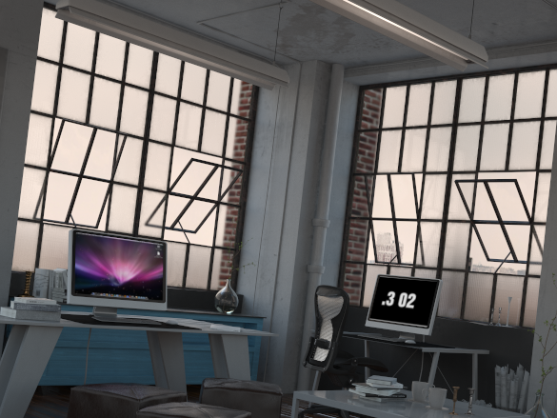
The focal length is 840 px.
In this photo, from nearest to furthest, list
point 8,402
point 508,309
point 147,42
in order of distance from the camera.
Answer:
1. point 8,402
2. point 147,42
3. point 508,309

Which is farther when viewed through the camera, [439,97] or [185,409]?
[439,97]

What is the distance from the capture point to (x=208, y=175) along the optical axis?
326 inches

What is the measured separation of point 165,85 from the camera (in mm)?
8195

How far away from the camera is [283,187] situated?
8.45 metres

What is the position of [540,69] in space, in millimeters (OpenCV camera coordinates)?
(2254, -1208, 7216)

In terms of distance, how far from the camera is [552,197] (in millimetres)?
6604

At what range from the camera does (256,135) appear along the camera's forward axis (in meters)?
8.86

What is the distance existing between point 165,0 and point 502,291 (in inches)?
148

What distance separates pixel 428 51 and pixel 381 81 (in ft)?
10.7

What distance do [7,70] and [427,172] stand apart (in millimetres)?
3745

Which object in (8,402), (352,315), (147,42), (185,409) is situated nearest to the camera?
(185,409)

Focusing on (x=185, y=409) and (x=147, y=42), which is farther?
(x=147, y=42)

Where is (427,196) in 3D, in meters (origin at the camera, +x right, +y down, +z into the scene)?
(1.41, -0.12, 7.94)

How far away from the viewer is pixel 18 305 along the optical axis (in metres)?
4.89

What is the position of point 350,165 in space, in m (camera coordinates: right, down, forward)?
(0.75, -0.45, 8.69)

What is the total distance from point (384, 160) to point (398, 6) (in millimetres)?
3714

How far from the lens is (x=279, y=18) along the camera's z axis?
264 inches

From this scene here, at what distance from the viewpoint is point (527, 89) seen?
7309 millimetres

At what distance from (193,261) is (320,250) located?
4.14ft

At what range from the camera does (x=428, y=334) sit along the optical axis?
6.79 m

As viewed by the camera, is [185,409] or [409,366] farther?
[409,366]

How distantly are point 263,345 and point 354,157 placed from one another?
212 cm
